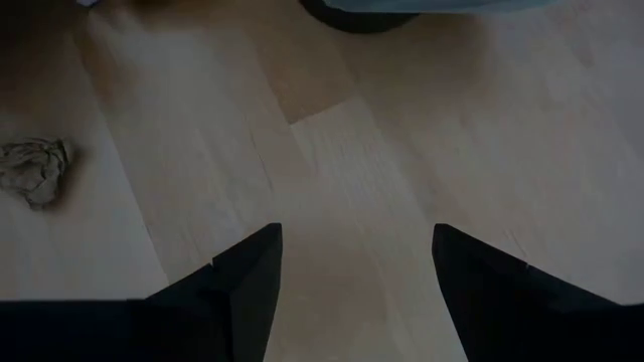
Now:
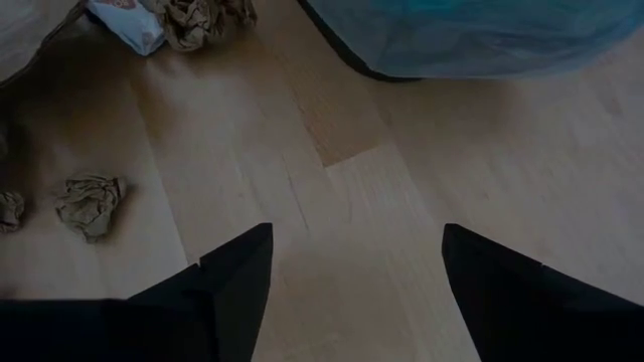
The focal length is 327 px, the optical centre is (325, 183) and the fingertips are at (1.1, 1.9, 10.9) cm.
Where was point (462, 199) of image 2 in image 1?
[433, 158]
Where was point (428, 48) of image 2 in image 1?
out of view
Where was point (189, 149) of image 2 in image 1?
[143, 108]
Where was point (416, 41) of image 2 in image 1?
out of view
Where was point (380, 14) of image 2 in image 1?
out of view
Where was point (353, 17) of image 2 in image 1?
out of view
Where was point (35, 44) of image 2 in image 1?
out of view
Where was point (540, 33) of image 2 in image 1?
out of view
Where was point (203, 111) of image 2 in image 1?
[157, 67]
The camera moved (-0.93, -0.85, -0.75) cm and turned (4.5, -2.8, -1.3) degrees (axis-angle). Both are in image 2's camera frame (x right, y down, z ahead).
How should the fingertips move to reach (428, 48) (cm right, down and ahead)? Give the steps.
In image 1: out of view, so can't triangulate
Depth ≈ 11.0 cm
Right of the camera = (x - centre x) * depth / focal length = (428 - 325) * 11.0 / 327 = 3.5 cm
Down from the camera = (y - centre y) * depth / focal length = (48 - 183) * 11.0 / 327 = -4.5 cm
Offset = (right, down, depth) - fingertips = (3.5, -4.5, 11.0) - (1.1, 1.9, 10.9) = (2.4, -6.4, 0.1) cm
If I closed now, would that point be between the fingertips? no
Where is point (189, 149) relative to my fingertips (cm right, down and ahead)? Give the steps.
In image 1: (143, 108)
Lens distortion: small
With the camera's turn undone = (143, 108) rotated by (-4.5, 2.8, 1.3) degrees = (167, 132)
Shift in x = 167 - 189 = -22 px
Pixels from centre = 167 - 325 = -158 px
Depth = (focal length * move right - pixels from centre * move ahead) / shift = (327 * (-0.93) - (-158) * (-0.75)) / (-22) = (-304.11 - 118.5) / (-22) = -422.61 / (-22) = 19.2 cm
Right of the camera = (x - centre x) * depth / focal length = (189 - 325) * 19.2 / 327 = -8.0 cm
Down from the camera = (y - centre y) * depth / focal length = (149 - 183) * 19.2 / 327 = -2.0 cm
Offset = (right, down, depth) - fingertips = (-8.0, -2.0, 19.2) - (1.1, 1.9, 10.9) = (-9.1, -3.9, 8.3) cm
If I closed now, would that point be between the fingertips? no
